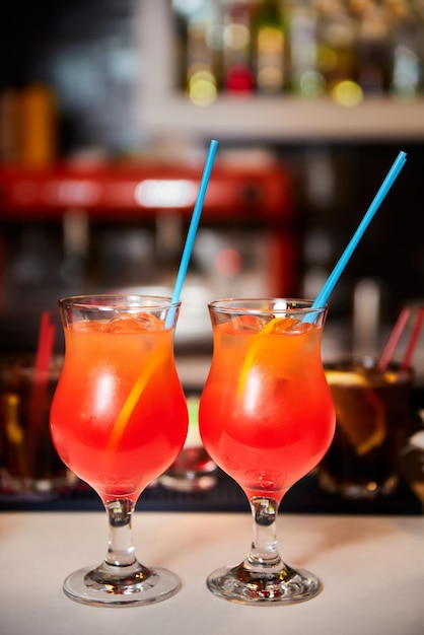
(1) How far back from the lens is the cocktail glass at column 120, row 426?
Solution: That's 0.762 meters.
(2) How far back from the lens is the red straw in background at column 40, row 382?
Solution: That's 0.926 meters.
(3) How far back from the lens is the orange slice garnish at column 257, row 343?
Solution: That's 0.780 meters.
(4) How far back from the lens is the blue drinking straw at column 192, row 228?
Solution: That's 0.784 meters.
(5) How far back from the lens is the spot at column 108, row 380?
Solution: That's 0.771 meters.
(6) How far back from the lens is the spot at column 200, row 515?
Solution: That's 0.897 meters.
